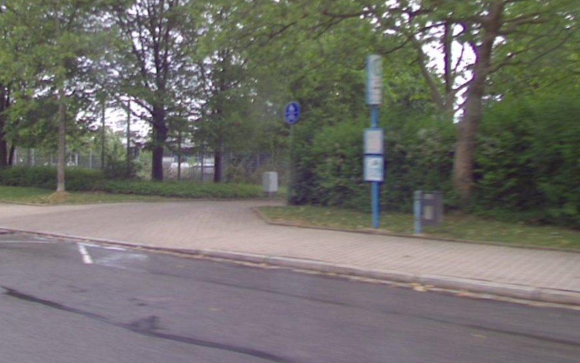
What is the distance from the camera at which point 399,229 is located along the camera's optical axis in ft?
44.0

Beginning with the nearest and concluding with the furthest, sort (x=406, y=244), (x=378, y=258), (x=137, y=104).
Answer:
(x=378, y=258) → (x=406, y=244) → (x=137, y=104)

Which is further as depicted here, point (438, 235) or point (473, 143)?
point (473, 143)

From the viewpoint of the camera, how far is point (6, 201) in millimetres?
20117

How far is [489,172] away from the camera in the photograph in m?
14.5

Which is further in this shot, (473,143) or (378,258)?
(473,143)

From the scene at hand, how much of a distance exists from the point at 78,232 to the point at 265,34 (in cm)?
698

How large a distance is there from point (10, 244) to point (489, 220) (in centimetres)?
946

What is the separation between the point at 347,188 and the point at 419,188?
88.9 inches

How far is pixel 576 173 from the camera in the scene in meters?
12.8

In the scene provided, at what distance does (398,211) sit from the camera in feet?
50.6

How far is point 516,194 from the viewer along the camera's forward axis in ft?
47.5

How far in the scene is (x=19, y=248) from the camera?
35.8 ft

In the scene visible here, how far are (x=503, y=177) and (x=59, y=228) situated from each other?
939cm

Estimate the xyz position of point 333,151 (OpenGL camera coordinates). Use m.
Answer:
(1.03, 0.74, -16.80)

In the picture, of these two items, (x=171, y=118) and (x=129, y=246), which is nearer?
(x=129, y=246)

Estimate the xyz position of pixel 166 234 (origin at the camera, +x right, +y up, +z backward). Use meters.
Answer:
(-2.50, -1.05, -13.24)

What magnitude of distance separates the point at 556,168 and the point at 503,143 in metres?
1.31

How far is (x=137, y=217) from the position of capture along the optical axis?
1580 cm

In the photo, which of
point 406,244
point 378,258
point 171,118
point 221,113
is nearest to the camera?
point 378,258

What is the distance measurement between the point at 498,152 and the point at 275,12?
6.13 metres

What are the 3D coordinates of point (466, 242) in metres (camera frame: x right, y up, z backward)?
(2.93, -1.00, -12.06)

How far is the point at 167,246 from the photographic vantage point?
38.1 feet
